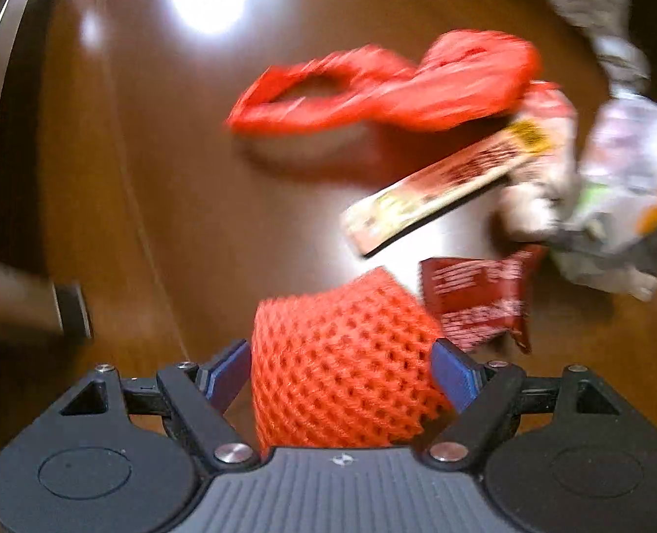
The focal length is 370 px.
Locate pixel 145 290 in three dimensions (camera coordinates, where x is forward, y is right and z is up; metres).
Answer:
(0.208, -0.114, -0.015)

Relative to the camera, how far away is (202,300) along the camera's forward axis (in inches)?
7.95

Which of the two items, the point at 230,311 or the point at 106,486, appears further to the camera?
the point at 230,311

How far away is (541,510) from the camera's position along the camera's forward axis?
0.040 meters

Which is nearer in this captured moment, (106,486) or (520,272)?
(106,486)

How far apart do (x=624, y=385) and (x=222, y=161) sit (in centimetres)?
29.4

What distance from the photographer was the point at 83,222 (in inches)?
8.92

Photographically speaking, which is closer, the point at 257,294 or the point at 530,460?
the point at 530,460

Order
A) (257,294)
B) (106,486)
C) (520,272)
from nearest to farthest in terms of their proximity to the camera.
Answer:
(106,486) → (520,272) → (257,294)

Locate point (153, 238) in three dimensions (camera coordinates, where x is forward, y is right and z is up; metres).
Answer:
(0.214, -0.111, 0.017)

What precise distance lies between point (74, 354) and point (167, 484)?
0.723 ft

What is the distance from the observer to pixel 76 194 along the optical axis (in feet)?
0.767

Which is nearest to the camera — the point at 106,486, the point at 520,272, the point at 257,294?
the point at 106,486

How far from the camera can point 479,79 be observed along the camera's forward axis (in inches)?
6.21

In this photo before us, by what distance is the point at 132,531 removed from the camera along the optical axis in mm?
37

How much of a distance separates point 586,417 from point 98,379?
0.396ft

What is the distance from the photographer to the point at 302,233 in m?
0.204

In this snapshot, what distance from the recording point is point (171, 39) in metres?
0.257

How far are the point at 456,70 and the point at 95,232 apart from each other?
9.84 inches

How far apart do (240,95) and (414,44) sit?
5.16 inches

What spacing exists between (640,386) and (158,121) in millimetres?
380

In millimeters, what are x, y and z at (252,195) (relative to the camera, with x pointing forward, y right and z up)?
(212, -45, 42)

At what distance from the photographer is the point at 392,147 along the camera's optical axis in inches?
8.21
